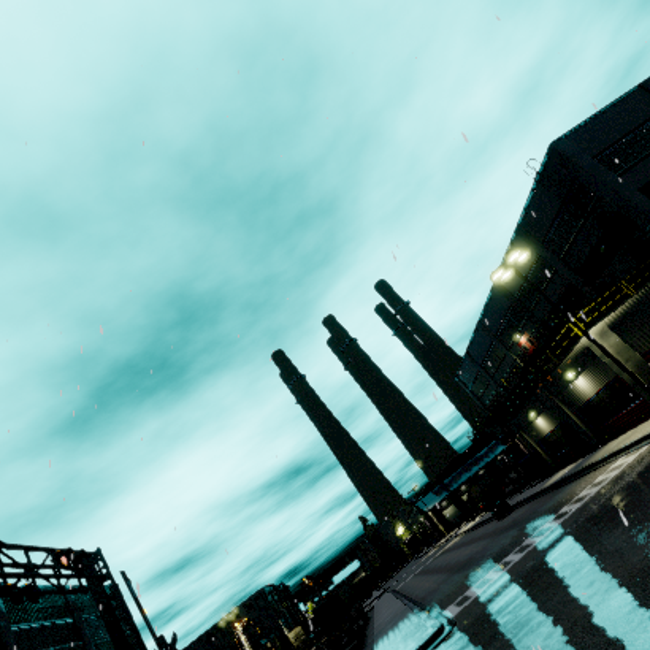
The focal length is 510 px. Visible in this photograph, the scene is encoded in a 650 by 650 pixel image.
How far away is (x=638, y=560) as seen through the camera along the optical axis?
9.39 meters

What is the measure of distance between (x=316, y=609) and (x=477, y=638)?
116ft

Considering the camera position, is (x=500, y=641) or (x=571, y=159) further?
(x=571, y=159)

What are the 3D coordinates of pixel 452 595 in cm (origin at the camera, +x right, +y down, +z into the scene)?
(578, 1227, 2294)

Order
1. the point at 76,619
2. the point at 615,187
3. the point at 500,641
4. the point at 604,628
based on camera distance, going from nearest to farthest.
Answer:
the point at 604,628 → the point at 500,641 → the point at 615,187 → the point at 76,619

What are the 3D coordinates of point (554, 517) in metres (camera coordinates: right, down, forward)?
(9.70, 8.17, 21.48)

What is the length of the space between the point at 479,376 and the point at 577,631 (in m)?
54.8

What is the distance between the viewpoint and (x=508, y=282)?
4433cm

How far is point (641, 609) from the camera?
293 inches

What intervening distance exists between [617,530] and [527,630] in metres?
3.67

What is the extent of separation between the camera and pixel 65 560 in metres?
15.6

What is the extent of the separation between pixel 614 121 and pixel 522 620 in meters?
31.4

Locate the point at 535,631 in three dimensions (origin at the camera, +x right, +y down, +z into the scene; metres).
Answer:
(4.17, 6.10, 10.05)

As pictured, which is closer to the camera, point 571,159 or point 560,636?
point 560,636

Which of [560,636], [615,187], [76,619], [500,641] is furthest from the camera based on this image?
[76,619]

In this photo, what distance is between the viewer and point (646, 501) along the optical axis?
12.7 meters

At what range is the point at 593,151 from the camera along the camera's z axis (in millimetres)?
31020

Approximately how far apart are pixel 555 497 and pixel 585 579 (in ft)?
61.7

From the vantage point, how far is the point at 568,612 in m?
9.62

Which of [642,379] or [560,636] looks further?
[642,379]

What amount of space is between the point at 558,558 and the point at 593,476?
1152 centimetres

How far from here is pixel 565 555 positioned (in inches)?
548

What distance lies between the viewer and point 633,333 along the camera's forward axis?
25567mm
